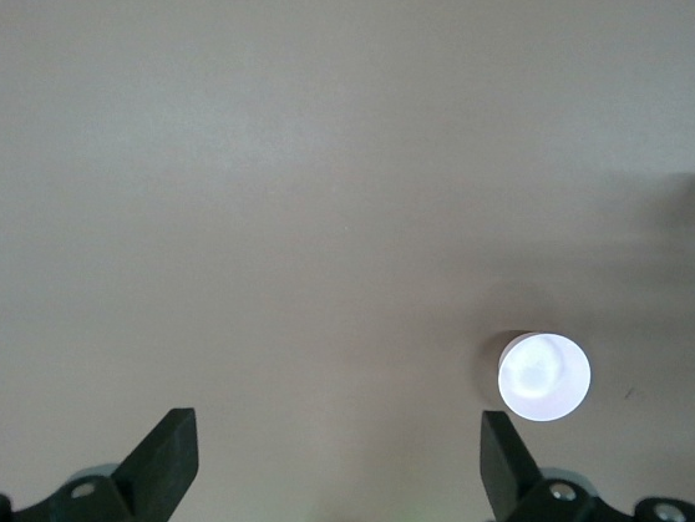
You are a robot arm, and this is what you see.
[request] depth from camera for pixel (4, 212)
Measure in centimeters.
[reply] 66.2 centimeters
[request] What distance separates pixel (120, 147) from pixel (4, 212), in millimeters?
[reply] 184 millimeters
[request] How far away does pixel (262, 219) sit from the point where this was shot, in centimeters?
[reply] 64.2 centimeters
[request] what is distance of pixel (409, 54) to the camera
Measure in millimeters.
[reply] 598 millimeters
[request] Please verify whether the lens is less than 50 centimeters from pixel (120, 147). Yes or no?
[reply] No
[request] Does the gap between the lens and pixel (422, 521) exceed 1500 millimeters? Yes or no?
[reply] No
